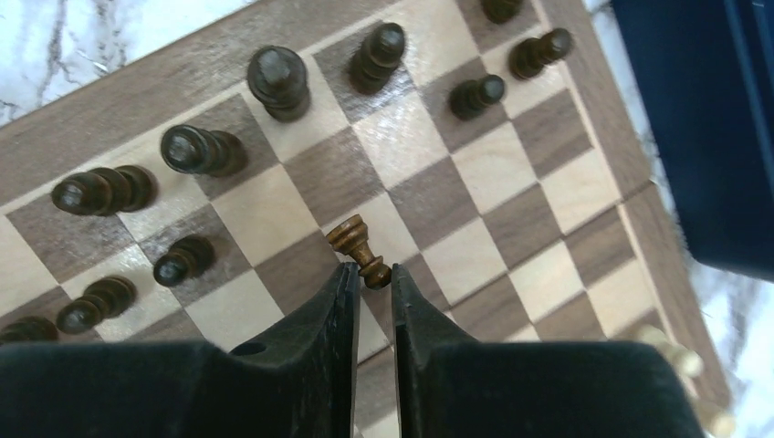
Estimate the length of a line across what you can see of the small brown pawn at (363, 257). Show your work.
Actual span ≈ 2.7 cm
Edge pixels: (340, 223), (382, 286)
Span in pixels = √((382 - 340)² + (286 - 223)²) = 76 px
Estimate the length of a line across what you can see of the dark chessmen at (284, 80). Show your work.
Actual span ≈ 1.5 cm
Edge pixels: (249, 84), (307, 79)
Span in pixels = √((307 - 249)² + (84 - 79)²) = 58 px
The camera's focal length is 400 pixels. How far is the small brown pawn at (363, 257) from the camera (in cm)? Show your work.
Depth = focal length × actual span / span in pixels = 400 × 2.7 / 76 = 14.2 cm
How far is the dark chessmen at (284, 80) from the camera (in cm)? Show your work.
Depth = focal length × actual span / span in pixels = 400 × 1.5 / 58 = 10.3 cm
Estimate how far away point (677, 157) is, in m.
0.203
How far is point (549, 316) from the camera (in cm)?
18.5
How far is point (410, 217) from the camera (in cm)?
16.5
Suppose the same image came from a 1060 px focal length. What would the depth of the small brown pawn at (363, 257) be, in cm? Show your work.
Depth = focal length × actual span / span in pixels = 1060 × 2.7 / 76 = 37.7 cm
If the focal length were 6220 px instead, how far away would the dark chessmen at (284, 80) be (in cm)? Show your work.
Depth = focal length × actual span / span in pixels = 6220 × 1.5 / 58 = 160.9 cm
